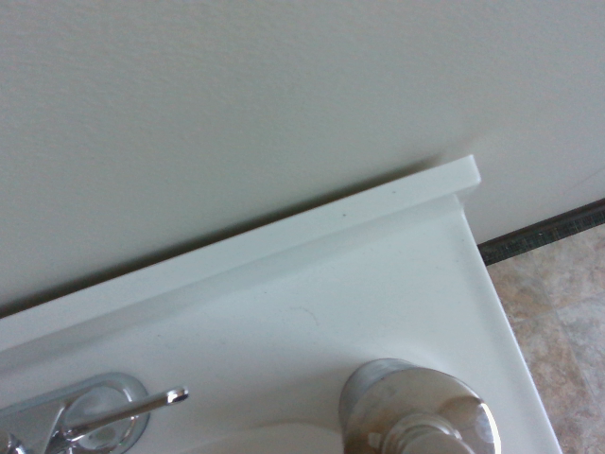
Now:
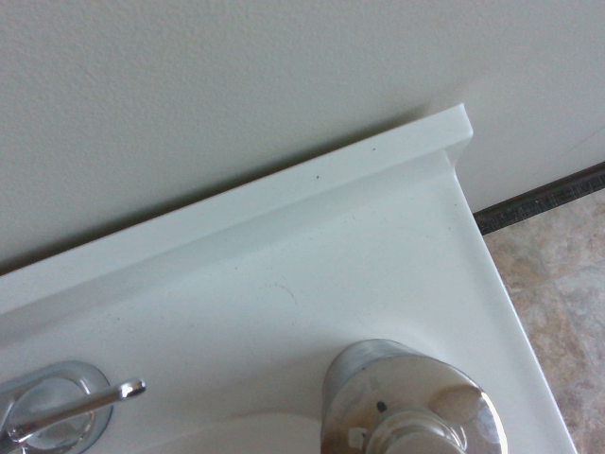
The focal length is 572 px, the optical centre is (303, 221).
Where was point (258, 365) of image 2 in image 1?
[283, 381]
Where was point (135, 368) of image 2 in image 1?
[172, 379]
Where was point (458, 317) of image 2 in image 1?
[464, 342]
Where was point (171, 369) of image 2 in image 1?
[204, 381]
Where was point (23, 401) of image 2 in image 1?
[75, 406]
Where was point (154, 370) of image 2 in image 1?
[189, 382]
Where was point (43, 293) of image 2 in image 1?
[100, 310]
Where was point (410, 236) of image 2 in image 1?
[422, 268]
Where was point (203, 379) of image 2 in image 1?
[233, 392]
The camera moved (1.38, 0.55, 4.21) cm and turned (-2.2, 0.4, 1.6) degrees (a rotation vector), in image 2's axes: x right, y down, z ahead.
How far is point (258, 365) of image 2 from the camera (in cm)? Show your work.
Match in image 1: (283, 381)
Lens distortion: small
Without the rotation = (283, 381) rotated by (2.2, -0.4, -1.6) degrees = (283, 358)
Disparity in x = 283 - 258 = 25 px
Pixels from centre = 283 - 303 = -20 px
Depth = (focal length · move right - pixels from centre · move ahead) / disparity = (572 · 1.38 - (-20) · 4.21) / 25 = (789.36 - (-84.2)) / 25 = 873.56 / 25 = 34.9 cm
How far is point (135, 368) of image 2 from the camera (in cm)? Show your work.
Match in image 1: (172, 379)
Lens distortion: small
Without the rotation = (172, 379) rotated by (2.2, -0.4, -1.6) degrees = (173, 359)
Disparity in x = 173 - 135 = 38 px
Pixels from centre = 173 - 303 = -130 px
Depth = (focal length · move right - pixels from centre · move ahead) / disparity = (572 · 1.38 - (-130) · 4.21) / 38 = (789.36 - (-547.3)) / 38 = 1336.66 / 38 = 35.2 cm
